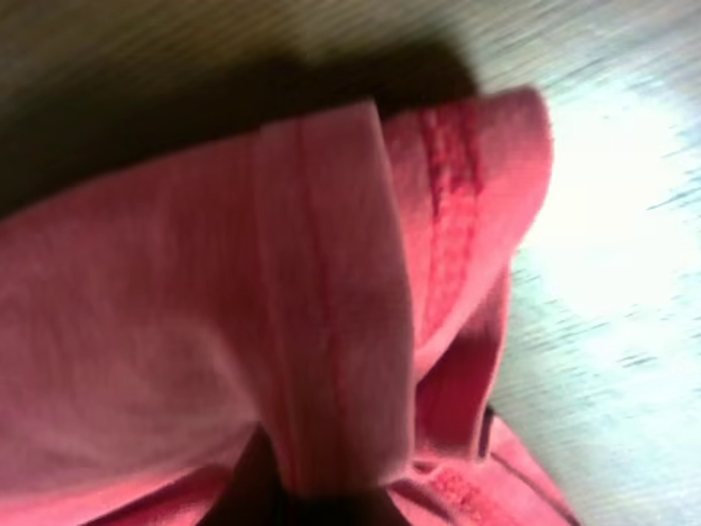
what depth is the surface at x=193, y=452 at
(A) 5 centimetres (B) 3 centimetres (C) 18 centimetres (D) 9 centimetres
-> (D)
Estimate depth: the surface at x=675, y=244.
(A) 3 centimetres (B) 14 centimetres (C) 8 centimetres (D) 5 centimetres
-> (C)
I want to know how far the surface at x=18, y=358 is from the camera.
(A) 48 centimetres (B) 26 centimetres (C) 15 centimetres (D) 8 centimetres
-> (D)
Now determine: the surface at x=636, y=455 or the surface at x=435, y=171, which is farther from the camera?
(A) the surface at x=636, y=455 (B) the surface at x=435, y=171
-> (A)
From where this photo was taken, how far away is the surface at x=624, y=85?
(A) 24 centimetres (B) 13 centimetres (C) 7 centimetres
-> (C)
